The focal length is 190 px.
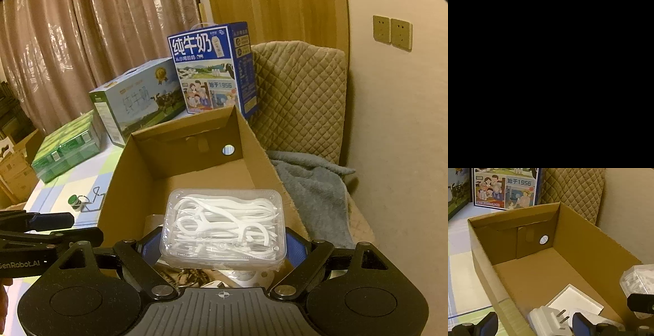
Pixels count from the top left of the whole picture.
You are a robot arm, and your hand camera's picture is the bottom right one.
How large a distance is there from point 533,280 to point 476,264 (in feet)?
0.413

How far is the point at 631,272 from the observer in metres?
0.199

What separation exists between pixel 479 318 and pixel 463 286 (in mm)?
84

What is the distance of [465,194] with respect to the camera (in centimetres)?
59.2

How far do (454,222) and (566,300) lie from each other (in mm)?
408

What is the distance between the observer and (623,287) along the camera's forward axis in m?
0.201

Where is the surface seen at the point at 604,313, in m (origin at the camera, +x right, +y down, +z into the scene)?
(0.108, 0.120, 0.353)

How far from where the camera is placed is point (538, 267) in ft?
1.400

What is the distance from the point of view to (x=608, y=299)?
370 mm

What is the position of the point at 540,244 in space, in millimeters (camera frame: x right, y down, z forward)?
(-27, -19, 459)

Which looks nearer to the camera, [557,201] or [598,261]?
[598,261]

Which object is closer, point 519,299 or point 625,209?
point 519,299

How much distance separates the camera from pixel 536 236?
0.434 metres

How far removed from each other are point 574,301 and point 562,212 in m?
0.195

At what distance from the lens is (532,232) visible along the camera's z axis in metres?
0.416

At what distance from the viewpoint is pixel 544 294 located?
371mm

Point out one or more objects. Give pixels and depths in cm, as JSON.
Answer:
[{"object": "open cardboard box", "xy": [591, 235], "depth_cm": 36.7}, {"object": "white plug-in night light", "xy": [551, 327], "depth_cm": 25.7}, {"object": "flat white card", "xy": [574, 298], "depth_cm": 36.9}]

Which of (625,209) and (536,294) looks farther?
(625,209)
